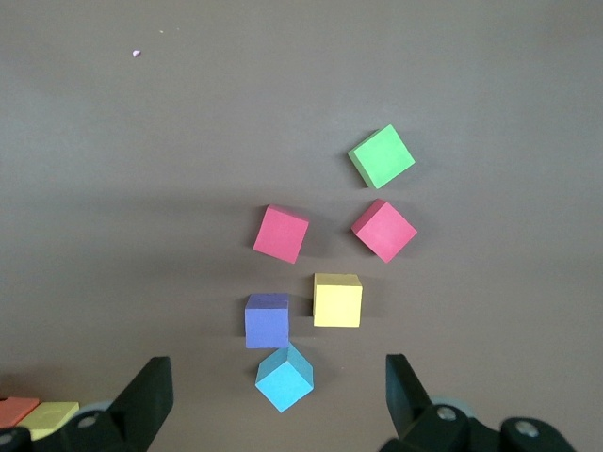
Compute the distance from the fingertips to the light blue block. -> The fingertips are 38.4 cm from the light blue block.
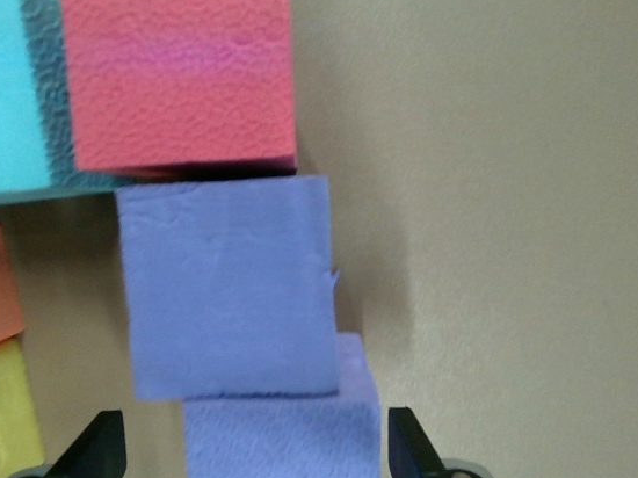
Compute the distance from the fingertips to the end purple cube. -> The fingertips are 4.1 cm from the end purple cube.
